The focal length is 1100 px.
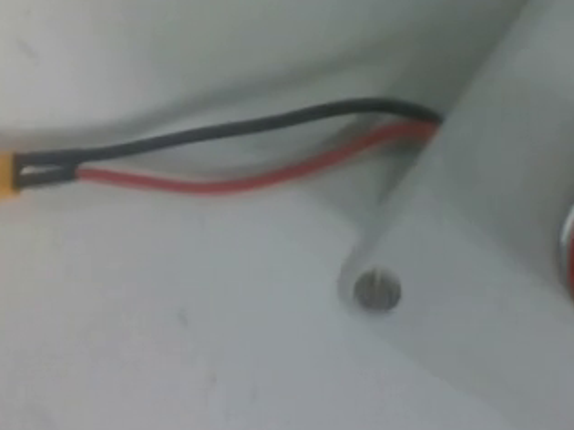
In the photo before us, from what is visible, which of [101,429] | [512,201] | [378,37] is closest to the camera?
[512,201]

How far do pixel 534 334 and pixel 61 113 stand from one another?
0.126 metres

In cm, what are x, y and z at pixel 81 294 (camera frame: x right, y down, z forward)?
(-4.7, 1.8, 25.8)

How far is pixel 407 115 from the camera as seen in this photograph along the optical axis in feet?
0.773

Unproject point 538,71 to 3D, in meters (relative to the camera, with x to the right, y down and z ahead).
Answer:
(0.038, -0.022, 0.166)

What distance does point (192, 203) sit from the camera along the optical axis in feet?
0.819

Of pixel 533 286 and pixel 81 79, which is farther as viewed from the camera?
pixel 81 79

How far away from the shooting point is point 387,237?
17.7 centimetres

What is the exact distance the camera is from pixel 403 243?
176 millimetres

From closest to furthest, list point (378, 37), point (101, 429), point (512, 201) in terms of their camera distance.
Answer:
point (512, 201) → point (378, 37) → point (101, 429)

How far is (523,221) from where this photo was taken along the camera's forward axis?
171mm

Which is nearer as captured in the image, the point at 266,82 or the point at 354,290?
the point at 354,290

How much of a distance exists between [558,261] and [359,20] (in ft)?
0.280

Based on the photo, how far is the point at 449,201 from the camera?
17.3 cm

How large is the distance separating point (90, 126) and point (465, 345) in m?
0.111

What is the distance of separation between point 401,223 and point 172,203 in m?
0.087

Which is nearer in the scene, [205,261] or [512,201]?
[512,201]

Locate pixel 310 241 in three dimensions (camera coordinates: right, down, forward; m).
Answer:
(0.005, 0.006, 0.246)

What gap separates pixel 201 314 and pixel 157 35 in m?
0.064

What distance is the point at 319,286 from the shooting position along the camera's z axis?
24.7 cm

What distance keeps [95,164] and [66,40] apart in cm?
2.9

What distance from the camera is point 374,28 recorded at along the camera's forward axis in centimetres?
23.5

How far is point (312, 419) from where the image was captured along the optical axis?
25.4 cm
